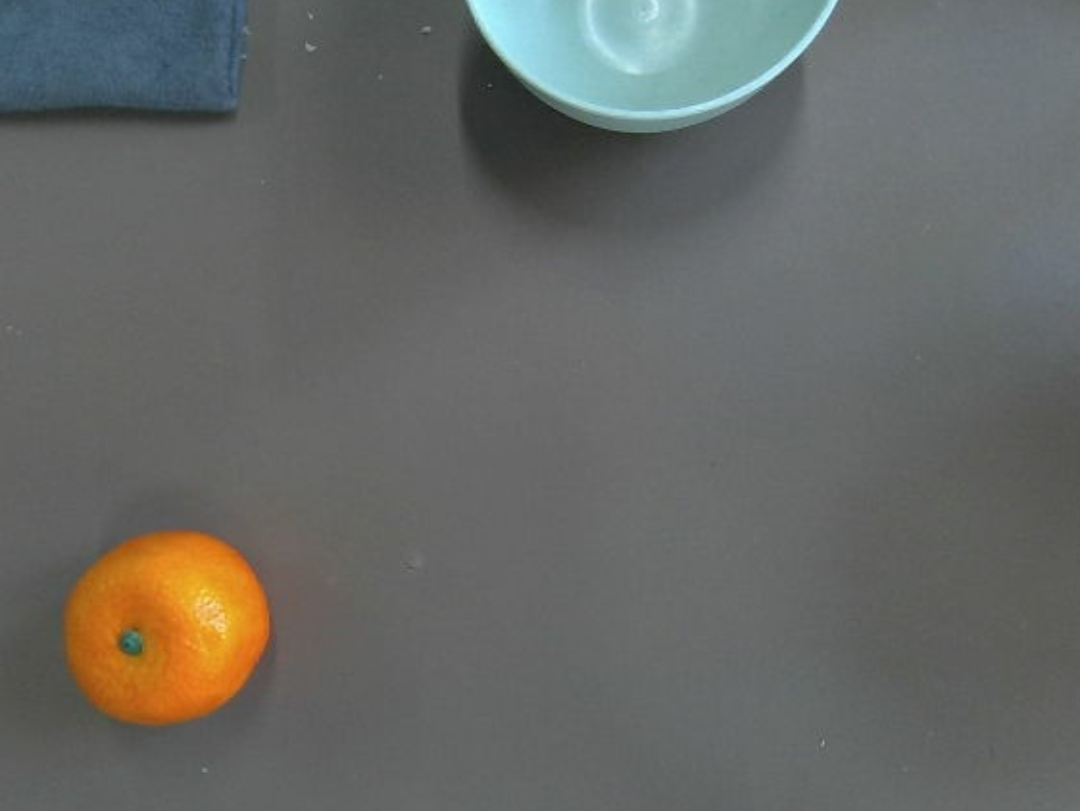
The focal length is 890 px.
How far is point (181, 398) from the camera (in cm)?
37.2
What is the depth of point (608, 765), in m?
0.349
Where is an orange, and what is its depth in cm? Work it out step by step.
Pixel: (168, 615)
Endpoints: (64, 627), (268, 627)
Size in pixels = 268 - 64 = 204 px
Physical size ~ 7.1 cm
Distance from the camera = focal length * physical size / size in pixels = 890 * 7.1 / 204 = 31.0 cm
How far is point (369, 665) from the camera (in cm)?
36.0
